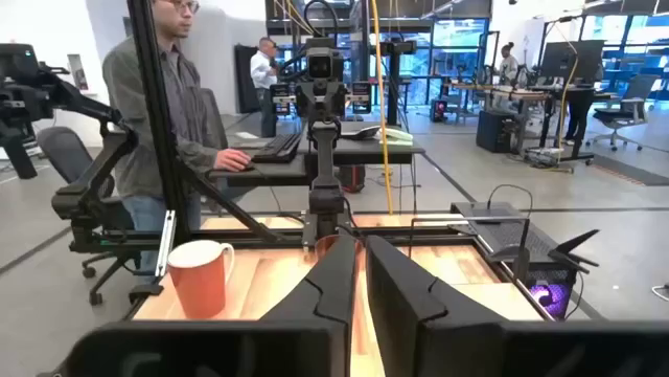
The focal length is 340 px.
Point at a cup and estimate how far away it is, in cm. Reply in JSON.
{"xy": [195, 263], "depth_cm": 57.8}
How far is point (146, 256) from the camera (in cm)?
84.2
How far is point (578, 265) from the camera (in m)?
1.07
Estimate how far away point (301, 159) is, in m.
1.33
